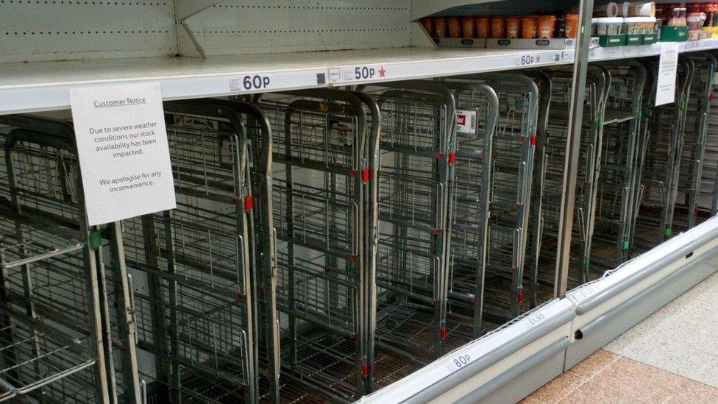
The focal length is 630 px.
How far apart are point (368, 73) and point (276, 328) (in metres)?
0.87

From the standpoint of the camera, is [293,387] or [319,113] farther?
[293,387]

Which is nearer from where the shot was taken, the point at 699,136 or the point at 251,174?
the point at 251,174

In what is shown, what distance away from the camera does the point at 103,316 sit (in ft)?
5.89

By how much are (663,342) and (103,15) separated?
3.11 metres

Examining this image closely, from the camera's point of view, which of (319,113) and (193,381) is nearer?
(319,113)

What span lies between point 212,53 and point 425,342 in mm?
1790

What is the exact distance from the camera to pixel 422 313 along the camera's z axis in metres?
3.52

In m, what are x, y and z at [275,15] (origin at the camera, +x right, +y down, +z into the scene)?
(-0.35, -0.79, 2.66)

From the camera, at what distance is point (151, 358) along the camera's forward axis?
8.70 feet

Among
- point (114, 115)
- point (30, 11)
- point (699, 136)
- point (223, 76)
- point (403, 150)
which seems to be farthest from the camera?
point (699, 136)

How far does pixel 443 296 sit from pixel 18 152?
167 centimetres

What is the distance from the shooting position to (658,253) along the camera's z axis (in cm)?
356

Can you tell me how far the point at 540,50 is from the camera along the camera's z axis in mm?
2645

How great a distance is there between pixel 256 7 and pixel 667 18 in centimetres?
233

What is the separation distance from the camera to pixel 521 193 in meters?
2.84

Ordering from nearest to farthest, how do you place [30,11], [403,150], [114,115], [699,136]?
[114,115] < [30,11] < [403,150] < [699,136]

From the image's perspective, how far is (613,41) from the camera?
286 cm

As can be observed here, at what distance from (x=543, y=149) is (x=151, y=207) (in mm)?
2205

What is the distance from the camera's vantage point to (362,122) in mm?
2096

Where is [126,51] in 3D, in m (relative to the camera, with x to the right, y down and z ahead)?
(-0.82, -0.53, 2.21)

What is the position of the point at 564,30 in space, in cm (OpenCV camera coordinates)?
(89, -74, 271)

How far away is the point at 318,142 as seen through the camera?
2.52 meters
